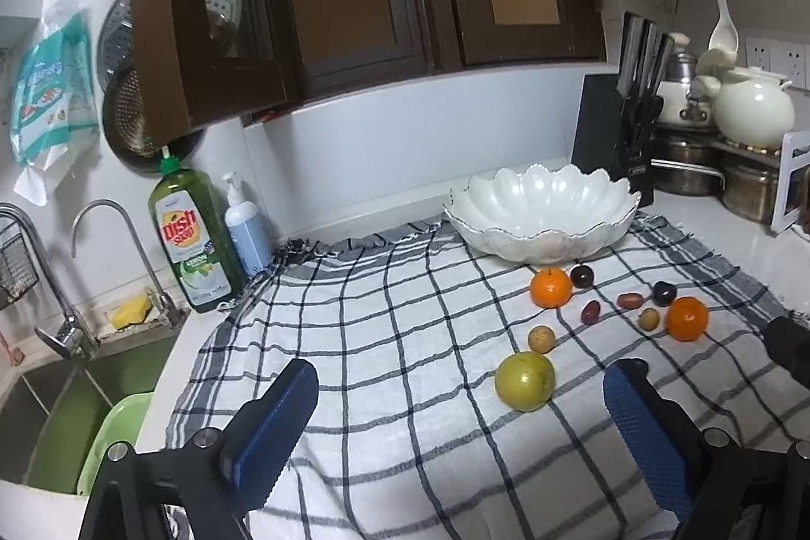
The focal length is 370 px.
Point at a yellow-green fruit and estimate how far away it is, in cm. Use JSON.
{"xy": [525, 379], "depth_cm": 26.1}
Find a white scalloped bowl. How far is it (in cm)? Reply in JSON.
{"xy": [542, 216], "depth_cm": 59.3}
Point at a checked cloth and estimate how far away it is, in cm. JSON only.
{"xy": [420, 502], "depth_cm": 21.4}
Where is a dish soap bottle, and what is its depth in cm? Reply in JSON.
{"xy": [183, 207], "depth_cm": 41.6}
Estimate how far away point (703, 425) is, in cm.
21.8
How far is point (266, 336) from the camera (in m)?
0.412
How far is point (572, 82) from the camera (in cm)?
65.3
